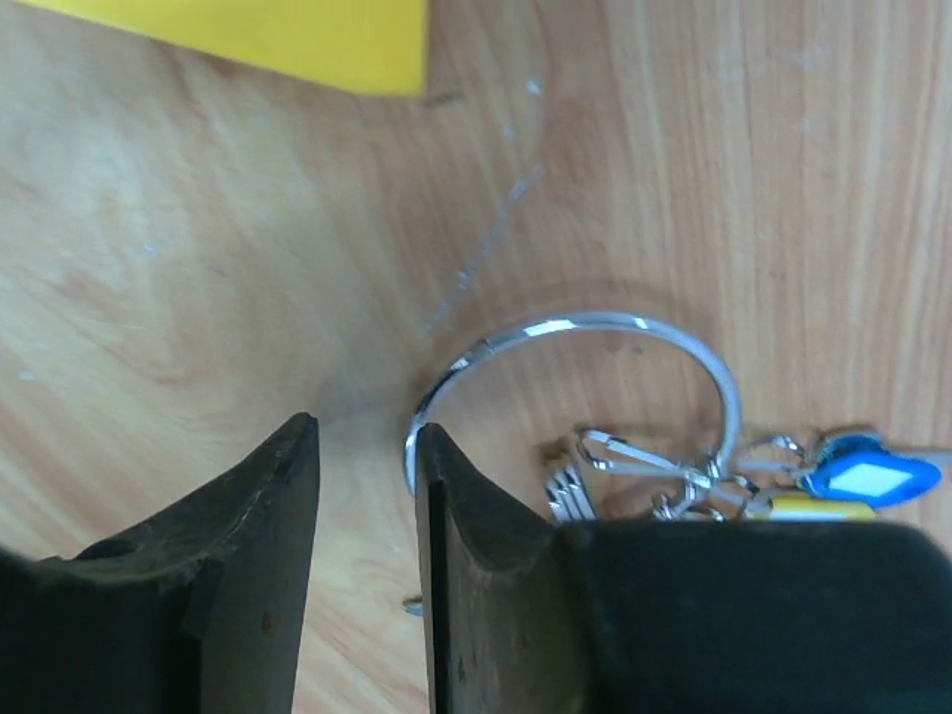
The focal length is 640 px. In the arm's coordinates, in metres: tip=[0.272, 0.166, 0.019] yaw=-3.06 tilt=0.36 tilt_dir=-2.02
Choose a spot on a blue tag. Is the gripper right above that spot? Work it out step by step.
Blue tag: pixel (863, 475)
Going straight down, the gripper lands at: (361, 412)
Error right in the picture: about 0.147 m
Error up in the picture: about -0.039 m
Picture right, in the arm's axes = (cos(yaw), sin(yaw)) = (cos(-3.06), sin(-3.06)) = (-0.997, -0.082)
Picture up, in the arm's axes = (-sin(yaw), cos(yaw)) = (0.082, -0.997)
Move = error right * picture right + error up * picture up = 0.147 * (-0.997, -0.082) + (-0.039) * (0.082, -0.997) = (-0.150, 0.027) m
Target = tip + move = (0.272, 0.166) + (-0.150, 0.027) = (0.122, 0.193) m
Length of the move = sqrt((-0.150)^2 + 0.027^2) = 0.152 m
Lined up (within 0.02 m)? 0.152 >= 0.02, so no
